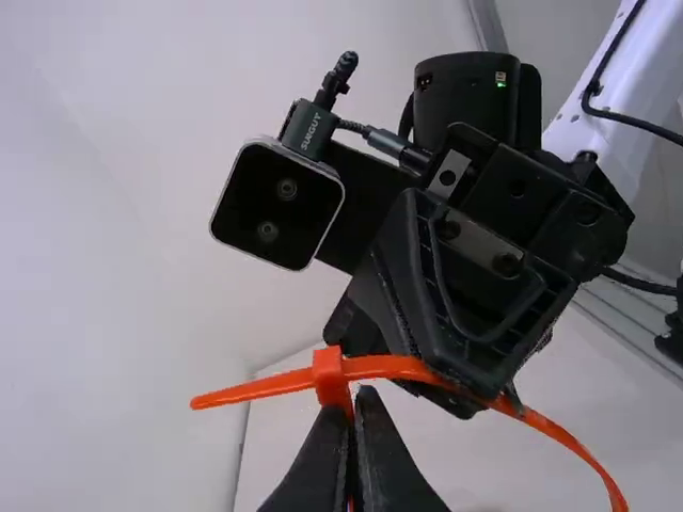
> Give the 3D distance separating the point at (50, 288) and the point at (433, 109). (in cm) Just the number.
57.6
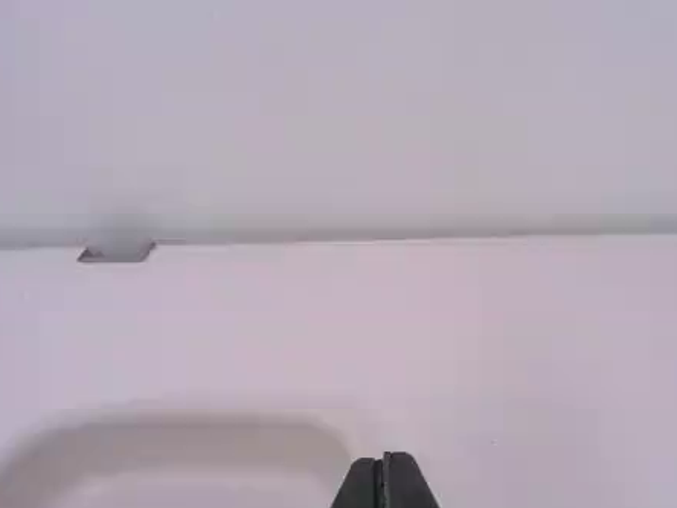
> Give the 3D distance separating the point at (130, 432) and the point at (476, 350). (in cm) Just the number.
23.2
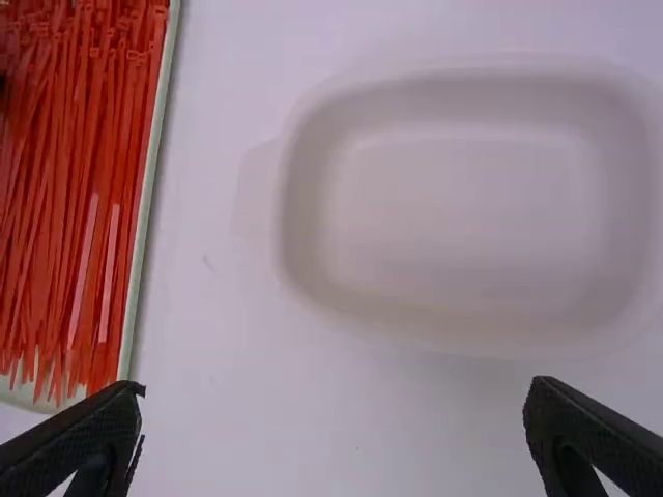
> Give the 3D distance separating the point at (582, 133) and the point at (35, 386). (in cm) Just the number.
42.7
